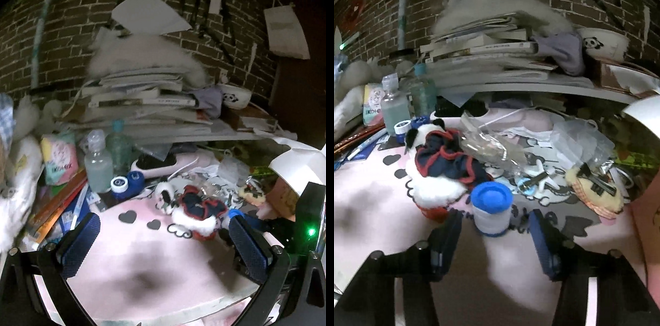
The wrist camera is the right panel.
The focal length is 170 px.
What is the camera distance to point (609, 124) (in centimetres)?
27.0

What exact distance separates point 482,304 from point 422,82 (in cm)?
30.4

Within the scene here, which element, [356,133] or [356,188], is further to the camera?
[356,133]

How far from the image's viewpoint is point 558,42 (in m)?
0.237

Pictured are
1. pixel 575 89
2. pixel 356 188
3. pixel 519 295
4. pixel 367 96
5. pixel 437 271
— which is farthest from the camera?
pixel 367 96

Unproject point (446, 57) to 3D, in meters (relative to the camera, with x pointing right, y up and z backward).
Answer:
(-0.111, 0.238, -0.305)

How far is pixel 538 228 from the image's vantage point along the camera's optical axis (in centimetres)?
9.5

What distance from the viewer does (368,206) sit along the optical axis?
134 mm

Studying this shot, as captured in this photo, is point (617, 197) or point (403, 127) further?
point (403, 127)

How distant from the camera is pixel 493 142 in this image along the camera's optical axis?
16.8 centimetres

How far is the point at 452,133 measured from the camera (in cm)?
16.2

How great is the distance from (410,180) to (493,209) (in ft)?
0.378

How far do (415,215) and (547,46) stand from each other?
0.323 meters

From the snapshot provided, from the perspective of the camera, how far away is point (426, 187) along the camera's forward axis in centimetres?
12.7

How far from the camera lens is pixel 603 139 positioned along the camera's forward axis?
0.200 metres

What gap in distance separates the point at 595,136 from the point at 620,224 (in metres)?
0.128

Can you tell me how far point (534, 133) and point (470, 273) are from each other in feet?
0.660

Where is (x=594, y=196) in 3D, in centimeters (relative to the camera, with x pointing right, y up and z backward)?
(9.3, -3.1, -13.6)

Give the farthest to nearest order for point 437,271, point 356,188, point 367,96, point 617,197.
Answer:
point 367,96 → point 356,188 → point 617,197 → point 437,271

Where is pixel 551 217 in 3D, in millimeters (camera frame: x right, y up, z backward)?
(49, -49, -139)

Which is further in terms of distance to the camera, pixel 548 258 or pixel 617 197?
pixel 617 197

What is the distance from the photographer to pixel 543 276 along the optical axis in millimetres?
96

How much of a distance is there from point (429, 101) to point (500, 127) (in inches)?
5.31
